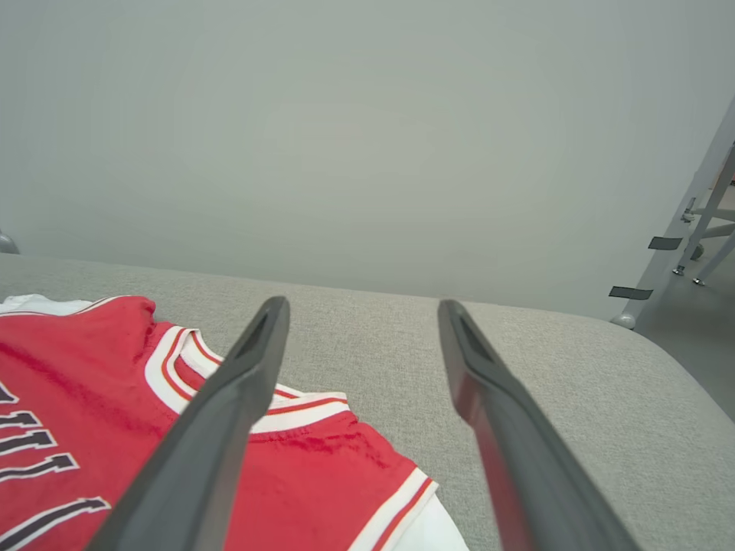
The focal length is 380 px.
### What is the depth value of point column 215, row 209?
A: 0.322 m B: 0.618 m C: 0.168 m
B

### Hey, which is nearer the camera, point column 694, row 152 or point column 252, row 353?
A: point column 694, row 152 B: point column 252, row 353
B

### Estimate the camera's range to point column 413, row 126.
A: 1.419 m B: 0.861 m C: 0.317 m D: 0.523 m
D

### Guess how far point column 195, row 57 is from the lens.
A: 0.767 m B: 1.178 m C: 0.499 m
C

